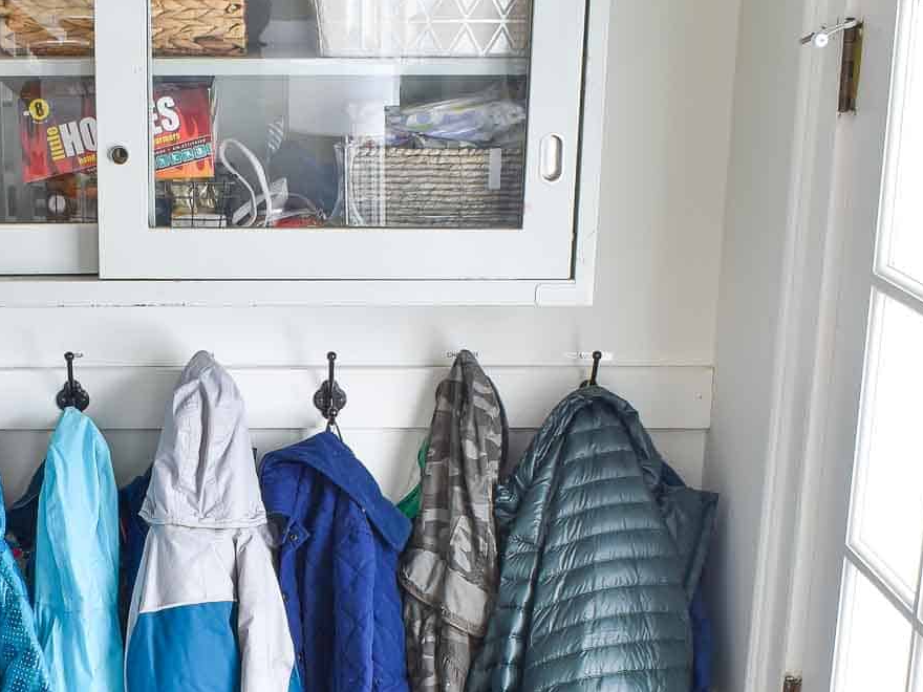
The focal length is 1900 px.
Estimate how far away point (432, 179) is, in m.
2.314
